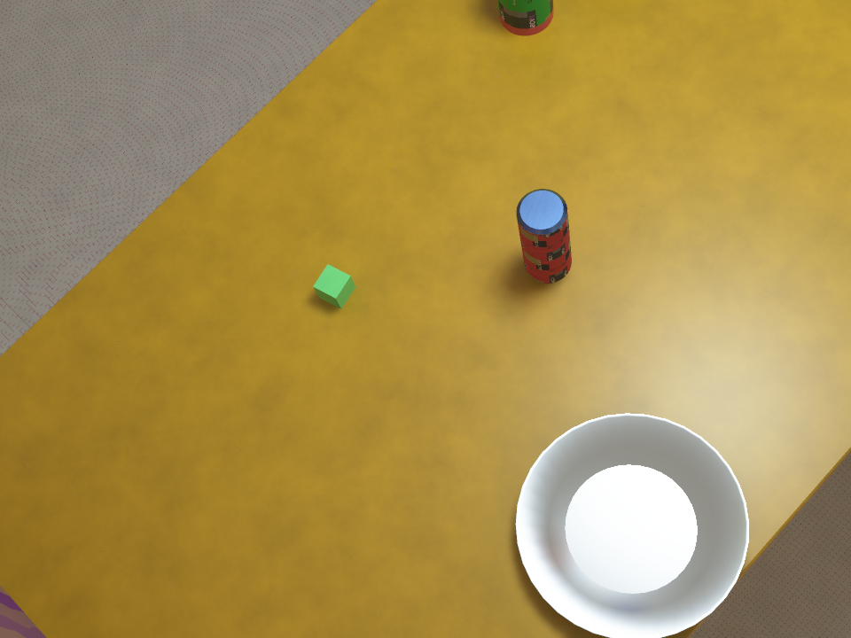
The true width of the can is 0.05 meters.
